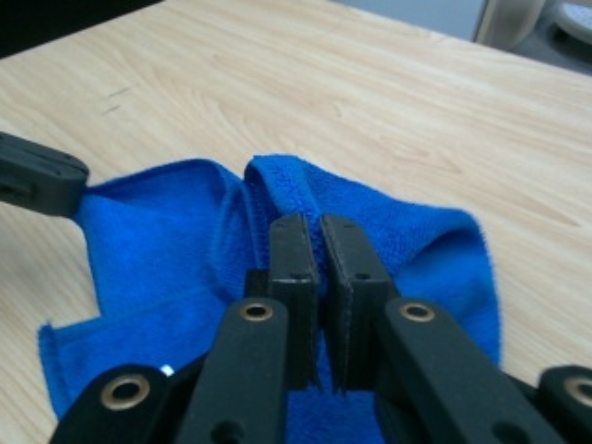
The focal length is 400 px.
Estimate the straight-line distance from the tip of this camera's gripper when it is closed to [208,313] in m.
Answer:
0.093

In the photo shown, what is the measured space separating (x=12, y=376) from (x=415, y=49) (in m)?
0.403

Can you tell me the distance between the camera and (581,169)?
273 millimetres

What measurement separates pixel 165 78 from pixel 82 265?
0.676 ft

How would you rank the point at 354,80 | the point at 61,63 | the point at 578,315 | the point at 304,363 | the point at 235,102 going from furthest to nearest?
the point at 61,63 → the point at 354,80 → the point at 235,102 → the point at 578,315 → the point at 304,363

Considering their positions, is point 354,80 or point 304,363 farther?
point 354,80

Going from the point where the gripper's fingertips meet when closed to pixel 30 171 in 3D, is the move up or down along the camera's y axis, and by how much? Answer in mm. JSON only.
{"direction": "up", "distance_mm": 27}

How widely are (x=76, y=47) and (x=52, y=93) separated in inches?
3.59

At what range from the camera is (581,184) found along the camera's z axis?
26.3cm

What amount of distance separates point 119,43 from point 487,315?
41.7cm

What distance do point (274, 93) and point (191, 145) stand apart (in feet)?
0.301

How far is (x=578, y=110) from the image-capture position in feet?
1.049

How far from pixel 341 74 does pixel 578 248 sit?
0.744 ft

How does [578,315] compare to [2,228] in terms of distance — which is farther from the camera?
[2,228]

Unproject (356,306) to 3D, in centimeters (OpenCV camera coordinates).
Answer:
(1.1, 1.6, 7.6)

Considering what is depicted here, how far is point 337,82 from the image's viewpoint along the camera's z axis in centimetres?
35.0

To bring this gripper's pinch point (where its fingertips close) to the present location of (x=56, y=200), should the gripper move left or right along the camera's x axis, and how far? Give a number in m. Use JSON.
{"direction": "left", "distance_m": 0.108}

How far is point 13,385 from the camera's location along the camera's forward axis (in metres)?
0.174

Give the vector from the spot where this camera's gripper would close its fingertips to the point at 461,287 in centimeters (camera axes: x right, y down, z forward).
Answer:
(6.9, 2.2, 6.6)

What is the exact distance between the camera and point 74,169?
0.175 meters

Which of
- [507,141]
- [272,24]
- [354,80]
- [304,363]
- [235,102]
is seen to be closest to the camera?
[304,363]

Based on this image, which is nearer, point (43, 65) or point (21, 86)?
point (21, 86)

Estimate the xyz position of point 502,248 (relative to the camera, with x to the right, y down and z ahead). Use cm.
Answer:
(11.4, 1.5, 22.8)

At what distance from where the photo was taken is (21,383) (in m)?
0.174

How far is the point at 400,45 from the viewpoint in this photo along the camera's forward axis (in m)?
0.396

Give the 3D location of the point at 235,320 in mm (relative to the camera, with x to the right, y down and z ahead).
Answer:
(-10, 16, 66)

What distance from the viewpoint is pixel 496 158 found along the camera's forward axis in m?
0.281
